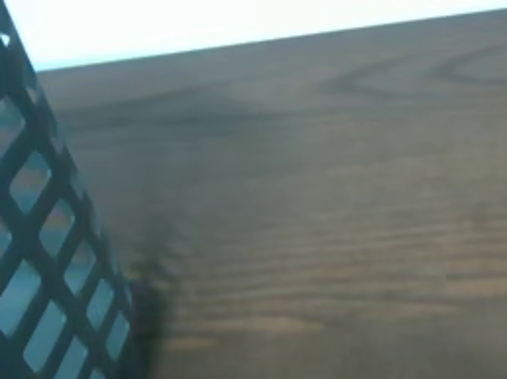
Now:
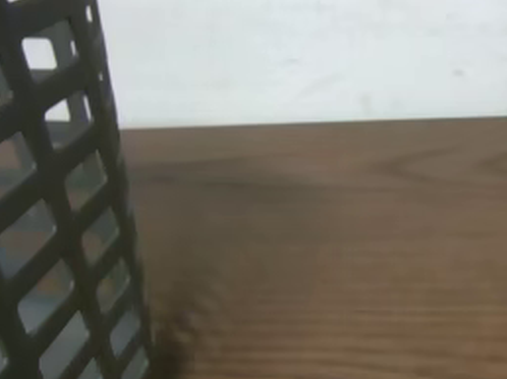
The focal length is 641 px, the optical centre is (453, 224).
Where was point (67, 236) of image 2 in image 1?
[24, 238]
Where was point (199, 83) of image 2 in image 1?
[136, 11]
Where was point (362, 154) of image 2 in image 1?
[314, 71]
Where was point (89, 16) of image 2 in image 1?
out of view
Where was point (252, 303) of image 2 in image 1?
[222, 243]
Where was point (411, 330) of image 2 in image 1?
[375, 256]
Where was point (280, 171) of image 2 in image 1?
[233, 99]
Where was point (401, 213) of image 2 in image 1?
[358, 133]
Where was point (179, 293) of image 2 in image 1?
[151, 240]
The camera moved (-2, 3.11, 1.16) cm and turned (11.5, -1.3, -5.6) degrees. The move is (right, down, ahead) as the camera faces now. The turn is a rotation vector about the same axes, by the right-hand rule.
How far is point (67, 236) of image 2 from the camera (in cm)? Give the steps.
Same point in image 1: (24, 238)
Lens distortion: too large to triangulate
Depth by eye: about 21.0 cm
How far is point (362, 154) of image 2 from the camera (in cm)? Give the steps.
Same point in image 1: (314, 71)
Lens distortion: small
Corrected for the turn = (314, 71) rotated by (-11.5, 1.3, 5.6) degrees = (342, 191)
Disparity in y = 191 - 154 = 37 px
Pixels from centre = 191 - 224 = -33 px
Depth = (focal length * move down - pixels from centre * move ahead) / disparity = (641 * 3.11 - (-33) * 1.16) / 37 = (1993.51 - (-38.28)) / 37 = 2031.79 / 37 = 54.9 cm
